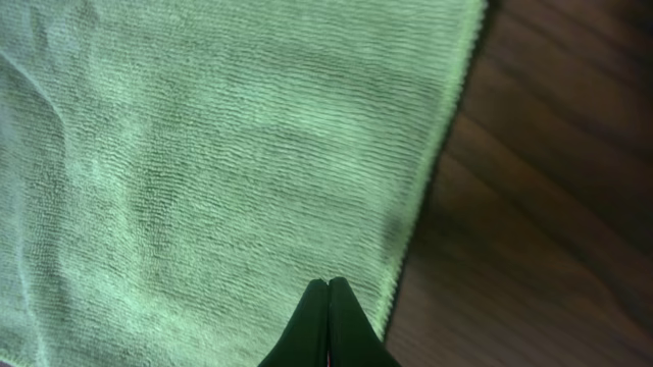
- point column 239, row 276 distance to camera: 0.141 m.
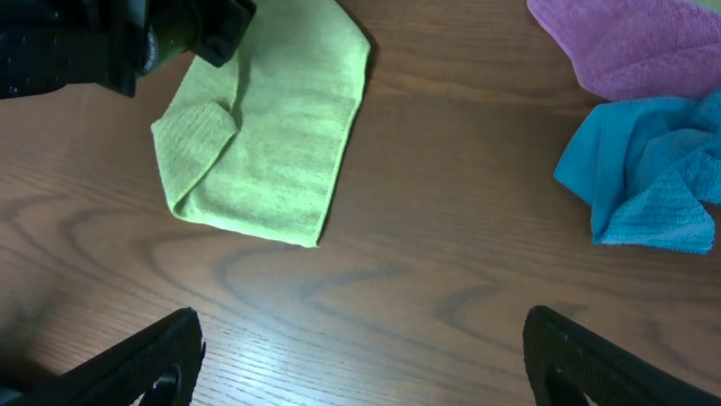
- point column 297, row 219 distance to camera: 0.382 m.
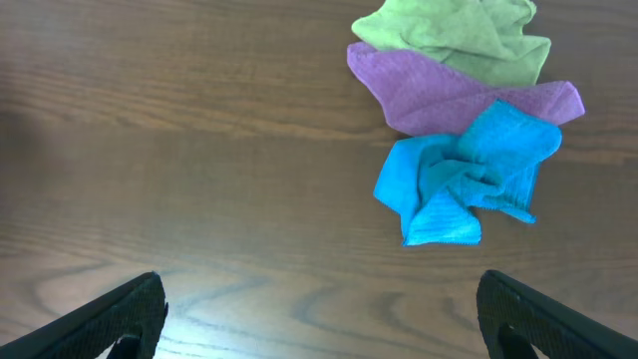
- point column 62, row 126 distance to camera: 0.445 m.
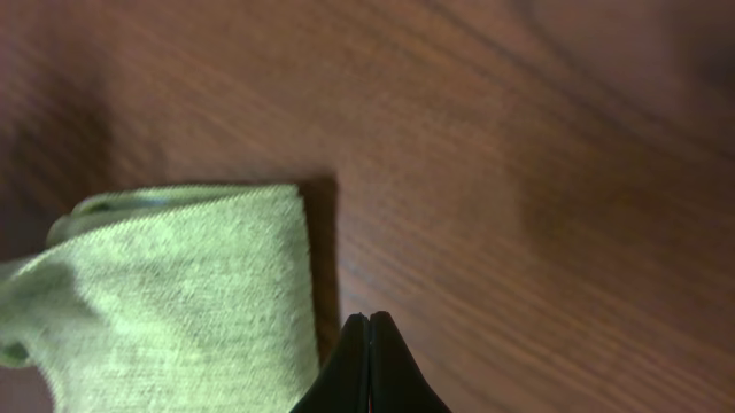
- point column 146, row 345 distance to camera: 0.177 m.
